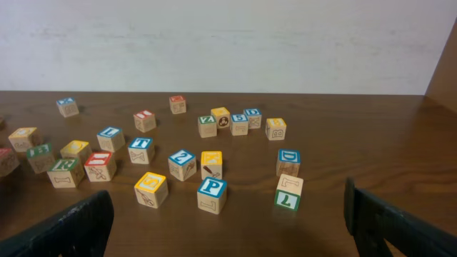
<question>Can the hand, opened 8 cm, get around the yellow-faced cube located at x=275, y=128?
[A] No
[B] Yes</question>
<answer>B</answer>
<question>Let's figure out how wide the patterned cube located at x=181, y=160 is. Report lengths in centimeters. Round it.</question>
<answer>4 cm.</answer>
<question>Figure out whether the patterned cube located at x=181, y=160 or the yellow-faced cube located at x=275, y=128 is nearer the camera.
[A] the patterned cube
[B] the yellow-faced cube</question>
<answer>A</answer>
